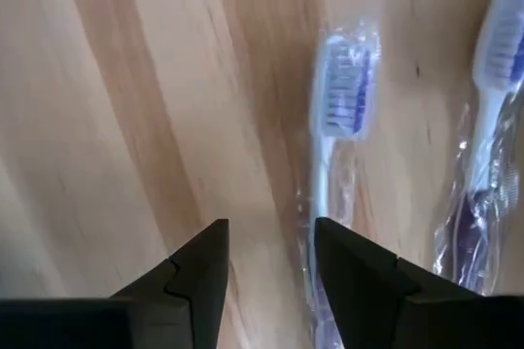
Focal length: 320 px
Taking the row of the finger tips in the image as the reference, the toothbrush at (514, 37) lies above it.
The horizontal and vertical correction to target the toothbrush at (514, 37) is 71 mm right and 61 mm up.
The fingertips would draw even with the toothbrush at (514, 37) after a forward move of 8 mm.
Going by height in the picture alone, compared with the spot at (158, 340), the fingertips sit higher.
